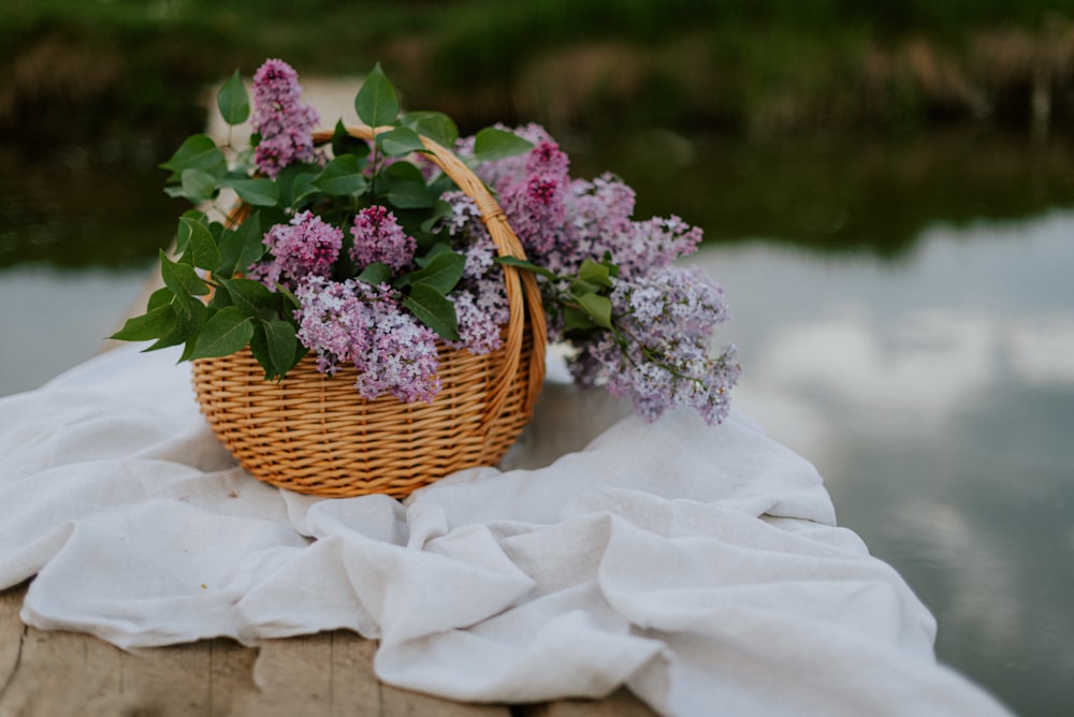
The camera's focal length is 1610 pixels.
Find the true width of the wicker basket seen at <383, 429>. Give it in feet.
1.2 ft.
what length is the bouquet of lilacs seen at <420, 253>
Give it in feet.
1.9 ft.
How distant is the green leaf seen at <148, 325> from the wicker basket seen at <383, 429> (feet)?
0.8 ft.
